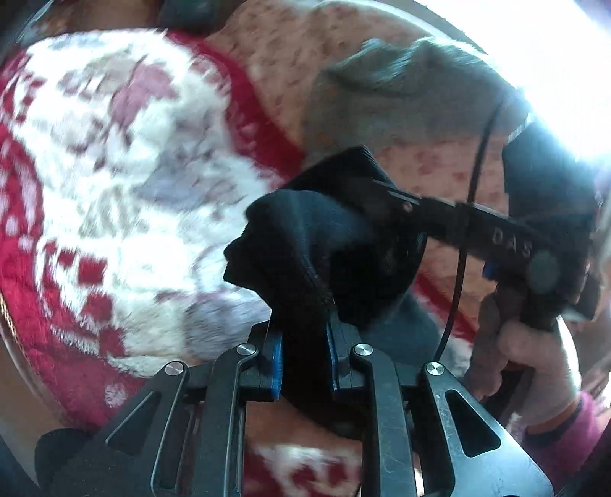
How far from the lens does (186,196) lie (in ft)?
0.741

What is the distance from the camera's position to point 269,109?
0.411 metres

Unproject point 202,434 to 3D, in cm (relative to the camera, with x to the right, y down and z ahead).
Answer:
(-2.5, 4.7, 4.2)

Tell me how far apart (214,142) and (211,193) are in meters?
0.124

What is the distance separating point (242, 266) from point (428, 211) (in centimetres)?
9.0

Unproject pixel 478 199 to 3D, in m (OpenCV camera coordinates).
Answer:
(0.414, -0.120, 0.430)

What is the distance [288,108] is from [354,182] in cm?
39.1

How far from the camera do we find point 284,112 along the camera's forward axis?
16.68 inches

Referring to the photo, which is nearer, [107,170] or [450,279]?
[107,170]

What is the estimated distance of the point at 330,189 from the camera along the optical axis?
5.33 inches

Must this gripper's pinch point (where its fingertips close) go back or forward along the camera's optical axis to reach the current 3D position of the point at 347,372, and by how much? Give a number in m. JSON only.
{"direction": "back", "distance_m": 0.057}

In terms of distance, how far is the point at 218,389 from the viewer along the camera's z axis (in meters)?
0.059

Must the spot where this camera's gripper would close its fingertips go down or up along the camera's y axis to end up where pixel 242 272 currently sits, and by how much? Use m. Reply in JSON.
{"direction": "up", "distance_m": 0.024}

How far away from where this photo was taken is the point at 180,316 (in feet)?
0.483

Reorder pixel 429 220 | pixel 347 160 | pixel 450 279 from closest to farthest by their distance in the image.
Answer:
1. pixel 429 220
2. pixel 347 160
3. pixel 450 279

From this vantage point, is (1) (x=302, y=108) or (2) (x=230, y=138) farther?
(1) (x=302, y=108)

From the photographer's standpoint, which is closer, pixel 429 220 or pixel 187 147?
pixel 429 220

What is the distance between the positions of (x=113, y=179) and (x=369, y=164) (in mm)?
255

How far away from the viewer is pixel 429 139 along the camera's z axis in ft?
1.328

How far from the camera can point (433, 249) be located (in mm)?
442

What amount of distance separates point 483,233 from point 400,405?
0.229 ft

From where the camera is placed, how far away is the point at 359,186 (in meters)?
0.128

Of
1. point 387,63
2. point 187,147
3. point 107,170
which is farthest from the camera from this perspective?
point 387,63

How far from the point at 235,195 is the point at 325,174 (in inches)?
6.48

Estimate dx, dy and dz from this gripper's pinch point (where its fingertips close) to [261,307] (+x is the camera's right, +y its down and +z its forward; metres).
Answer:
(-0.034, 0.013, 0.057)

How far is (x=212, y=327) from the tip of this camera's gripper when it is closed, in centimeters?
7.3

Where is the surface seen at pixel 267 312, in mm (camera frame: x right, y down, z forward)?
(-29, 52, 188)
